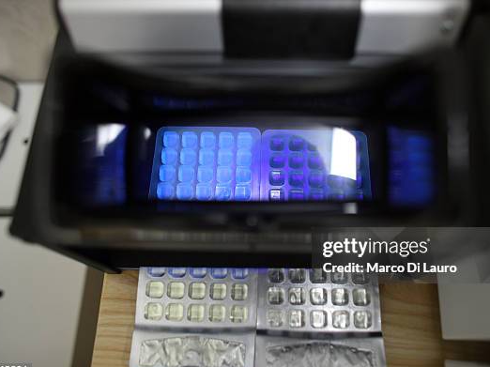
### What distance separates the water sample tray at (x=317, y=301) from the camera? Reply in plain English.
The distance from the camera to the water sample tray at (x=317, y=301) is 469 mm.

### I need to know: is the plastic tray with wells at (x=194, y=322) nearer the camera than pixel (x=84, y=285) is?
yep

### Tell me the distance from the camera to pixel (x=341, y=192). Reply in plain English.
Relative to the camera, pixel (x=341, y=192) sits at a depth of 492 mm.

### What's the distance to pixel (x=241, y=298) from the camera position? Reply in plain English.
The camera depth at pixel (x=241, y=298) is 474 mm.

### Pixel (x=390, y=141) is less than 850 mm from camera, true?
yep

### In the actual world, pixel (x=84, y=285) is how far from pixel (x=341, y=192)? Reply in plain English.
Pixel (x=84, y=285) and pixel (x=341, y=192) are 273 mm apart.

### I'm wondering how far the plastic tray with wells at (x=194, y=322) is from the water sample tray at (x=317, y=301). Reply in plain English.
As the crow flies, the water sample tray at (x=317, y=301) to the plastic tray with wells at (x=194, y=322) is 103 mm.

